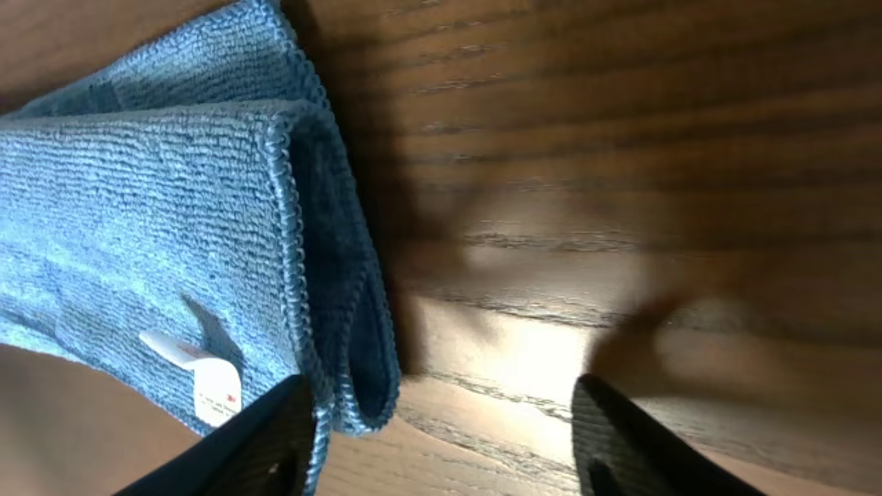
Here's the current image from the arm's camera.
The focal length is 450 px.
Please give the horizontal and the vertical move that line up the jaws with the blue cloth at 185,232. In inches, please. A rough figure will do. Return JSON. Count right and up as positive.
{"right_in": -2, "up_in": 1}
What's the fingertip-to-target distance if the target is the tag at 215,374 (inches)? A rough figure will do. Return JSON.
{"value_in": 3}
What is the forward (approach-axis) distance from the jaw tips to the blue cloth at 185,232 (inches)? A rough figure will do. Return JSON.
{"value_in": 1}
